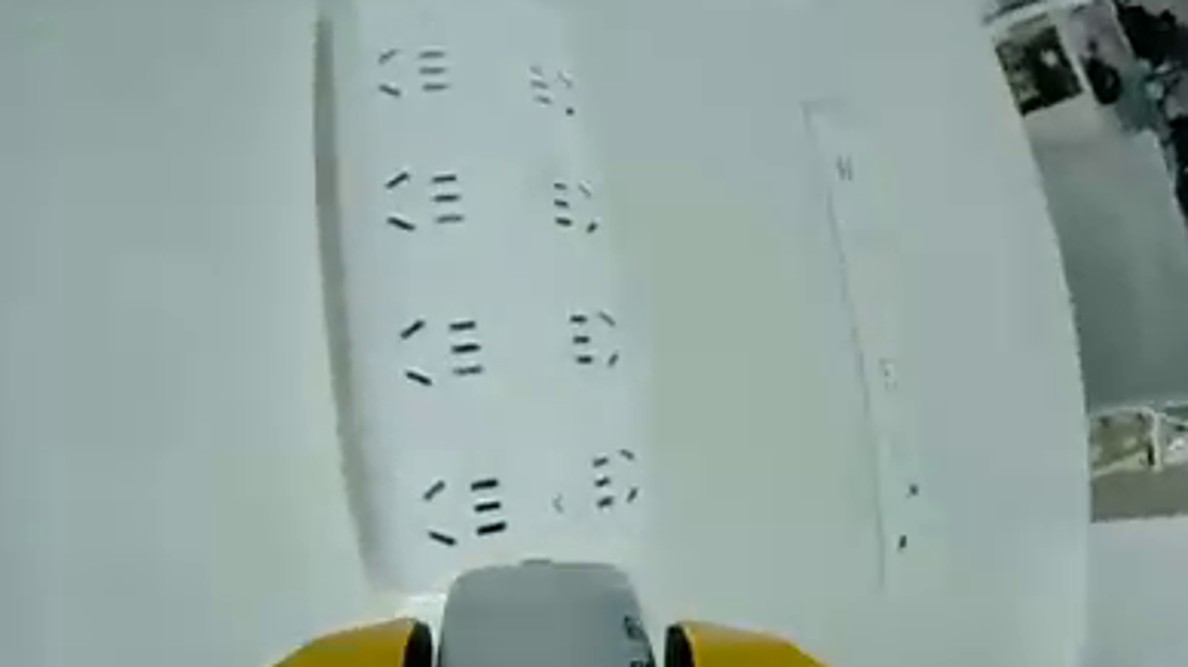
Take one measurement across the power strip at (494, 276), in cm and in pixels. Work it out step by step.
True size ≈ 9.4 cm
Edges: (325, 301), (613, 260)
Size in pixels = √((613 − 325)² + (301 − 260)²) = 291 px
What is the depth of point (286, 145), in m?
0.190
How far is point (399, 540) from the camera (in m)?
0.172
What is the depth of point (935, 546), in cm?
35.9
